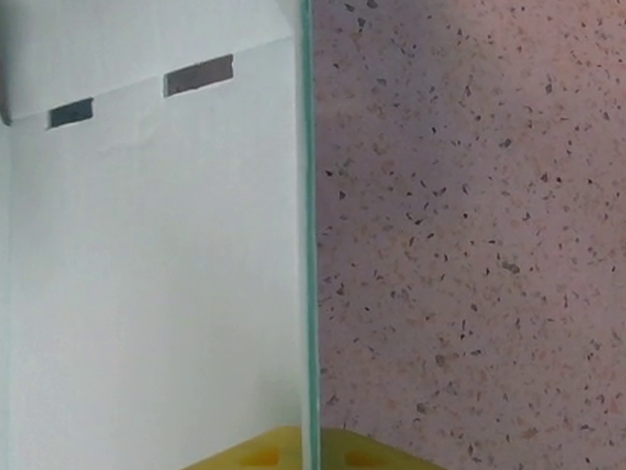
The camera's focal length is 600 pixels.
Quick one: depth of point (581, 211) in centimetres? A rough figure will do. Answer: 23 cm
Find the distance between point (581, 211) and point (185, 197). (Unit: centimetres) A rough figure will do. Answer: 17 cm
For my depth test, please say which of point (196, 307) and point (105, 143) is the farther object. Answer: point (105, 143)
How far off is point (185, 197) from whoever took this picture in centimetres? A rough figure will do. Answer: 12 cm
